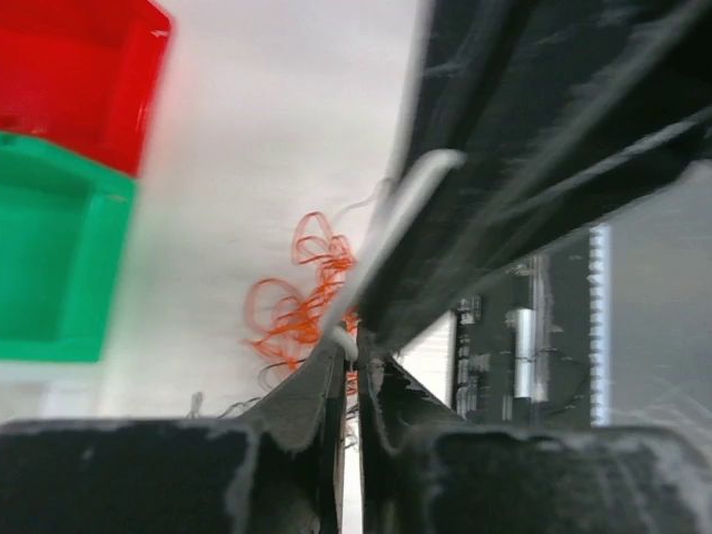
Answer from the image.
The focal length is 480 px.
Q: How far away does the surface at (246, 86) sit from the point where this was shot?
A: 37.0 centimeters
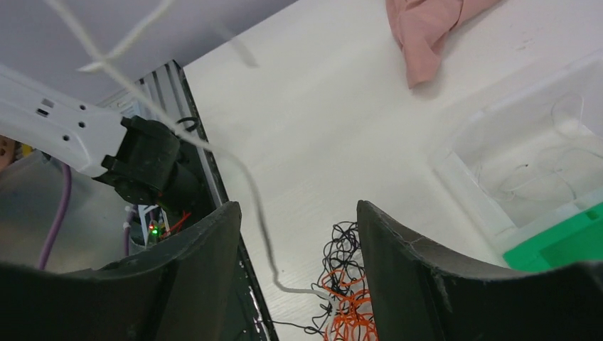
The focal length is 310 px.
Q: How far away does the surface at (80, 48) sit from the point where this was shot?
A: 53.4 centimeters
